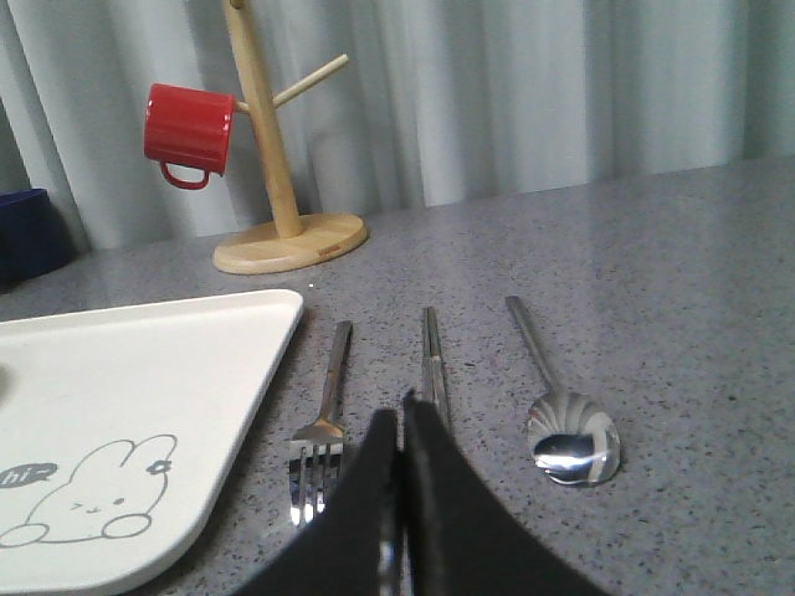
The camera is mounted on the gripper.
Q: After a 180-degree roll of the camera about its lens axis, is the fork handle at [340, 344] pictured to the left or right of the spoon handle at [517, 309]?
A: right
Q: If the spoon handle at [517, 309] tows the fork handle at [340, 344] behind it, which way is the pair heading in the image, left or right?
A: right
